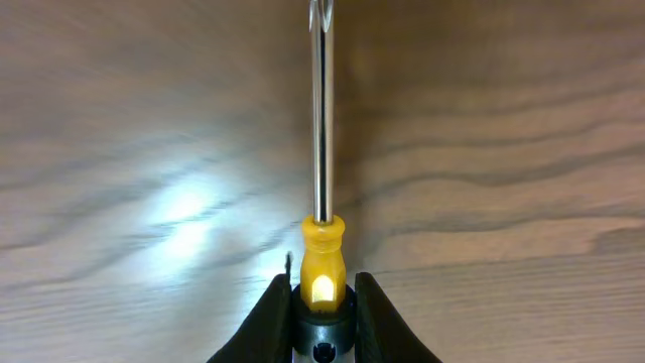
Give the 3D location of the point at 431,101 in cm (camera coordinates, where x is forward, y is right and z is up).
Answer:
(11.5, 4.0, 2.8)

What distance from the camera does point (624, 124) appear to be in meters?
0.12

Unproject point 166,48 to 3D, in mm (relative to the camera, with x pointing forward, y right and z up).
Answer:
(105, -49, 42)

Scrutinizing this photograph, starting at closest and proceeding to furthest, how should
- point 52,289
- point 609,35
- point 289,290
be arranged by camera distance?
1. point 289,290
2. point 609,35
3. point 52,289

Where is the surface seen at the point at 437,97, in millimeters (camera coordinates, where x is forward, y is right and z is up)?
(115, 42, 29)

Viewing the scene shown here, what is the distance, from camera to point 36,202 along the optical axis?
0.409 ft

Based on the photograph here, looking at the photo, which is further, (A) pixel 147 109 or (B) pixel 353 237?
(B) pixel 353 237

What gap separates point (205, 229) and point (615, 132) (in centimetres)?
16.4

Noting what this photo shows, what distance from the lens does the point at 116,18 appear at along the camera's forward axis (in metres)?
0.10

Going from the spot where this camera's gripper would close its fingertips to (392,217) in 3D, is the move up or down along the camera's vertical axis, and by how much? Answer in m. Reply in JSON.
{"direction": "up", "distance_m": 0.020}

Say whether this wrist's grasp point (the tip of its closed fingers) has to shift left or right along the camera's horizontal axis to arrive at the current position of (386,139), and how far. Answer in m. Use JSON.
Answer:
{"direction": "right", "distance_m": 0.025}

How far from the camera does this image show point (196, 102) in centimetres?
11.2

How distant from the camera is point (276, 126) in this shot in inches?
4.59

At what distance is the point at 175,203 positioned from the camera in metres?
0.13

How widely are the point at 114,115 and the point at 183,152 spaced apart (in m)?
0.03

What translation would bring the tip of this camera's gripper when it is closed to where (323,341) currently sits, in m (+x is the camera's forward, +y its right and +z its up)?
(-0.016, 0.001, -0.004)

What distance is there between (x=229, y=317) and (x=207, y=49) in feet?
0.38

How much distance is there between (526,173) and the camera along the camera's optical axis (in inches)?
5.05

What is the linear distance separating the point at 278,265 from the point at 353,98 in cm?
7.7

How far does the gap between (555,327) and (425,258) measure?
3.37 inches

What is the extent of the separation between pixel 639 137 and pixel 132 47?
18.6cm

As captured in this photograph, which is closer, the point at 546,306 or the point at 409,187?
the point at 409,187

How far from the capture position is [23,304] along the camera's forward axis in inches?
5.66

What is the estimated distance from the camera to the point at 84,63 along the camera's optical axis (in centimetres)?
10.5

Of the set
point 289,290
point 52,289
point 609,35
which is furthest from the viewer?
point 52,289

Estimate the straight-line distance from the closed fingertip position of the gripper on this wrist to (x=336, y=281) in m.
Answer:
0.02
